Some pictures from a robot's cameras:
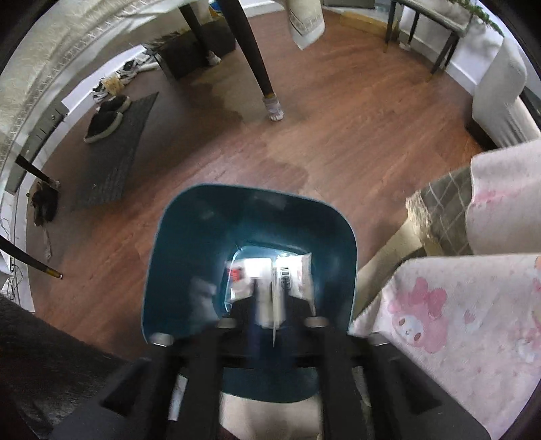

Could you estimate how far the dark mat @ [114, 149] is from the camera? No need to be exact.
64 cm

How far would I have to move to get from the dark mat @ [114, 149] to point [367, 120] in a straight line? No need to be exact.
97 cm

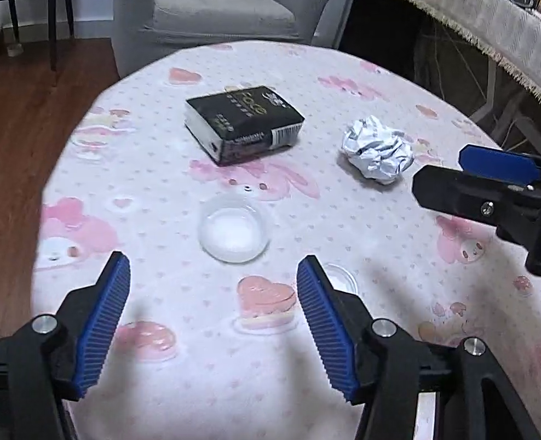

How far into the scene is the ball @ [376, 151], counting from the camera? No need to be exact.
23 cm

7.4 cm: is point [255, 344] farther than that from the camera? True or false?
true

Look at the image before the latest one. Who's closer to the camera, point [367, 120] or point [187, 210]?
point [187, 210]

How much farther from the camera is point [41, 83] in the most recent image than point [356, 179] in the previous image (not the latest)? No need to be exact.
48 cm

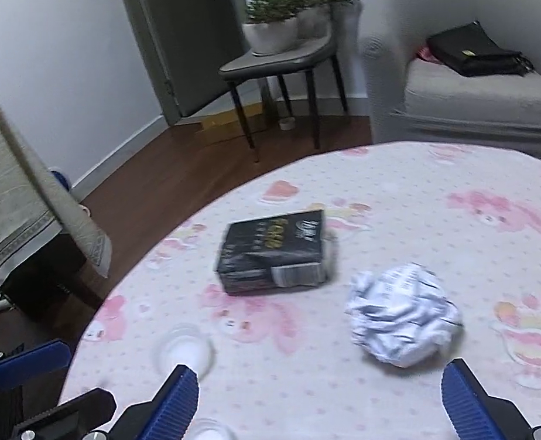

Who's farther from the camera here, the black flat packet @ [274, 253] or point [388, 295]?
the black flat packet @ [274, 253]

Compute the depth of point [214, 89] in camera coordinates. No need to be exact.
260 cm

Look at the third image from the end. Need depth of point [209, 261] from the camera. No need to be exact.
39 cm

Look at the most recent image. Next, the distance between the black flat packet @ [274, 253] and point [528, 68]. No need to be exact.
113 cm

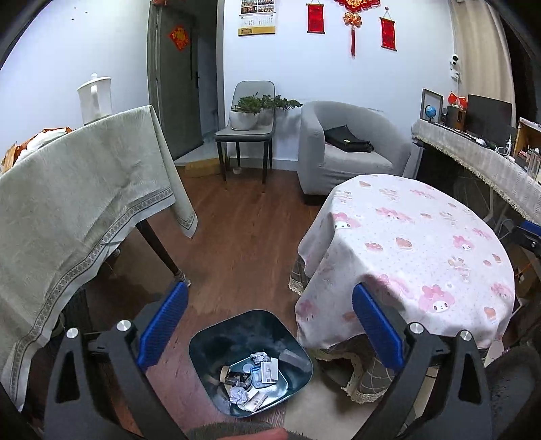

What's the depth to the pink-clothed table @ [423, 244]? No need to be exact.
28 cm

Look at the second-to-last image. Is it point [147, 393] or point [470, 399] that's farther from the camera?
point [147, 393]

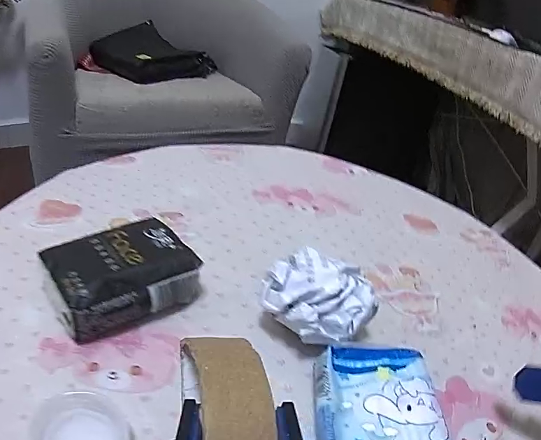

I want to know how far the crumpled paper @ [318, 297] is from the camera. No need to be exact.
20 cm

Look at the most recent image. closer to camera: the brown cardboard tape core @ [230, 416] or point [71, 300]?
the brown cardboard tape core @ [230, 416]

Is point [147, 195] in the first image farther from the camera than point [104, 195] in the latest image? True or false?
true

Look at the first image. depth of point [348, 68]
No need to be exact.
66 cm

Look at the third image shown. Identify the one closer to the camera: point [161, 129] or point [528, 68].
point [528, 68]

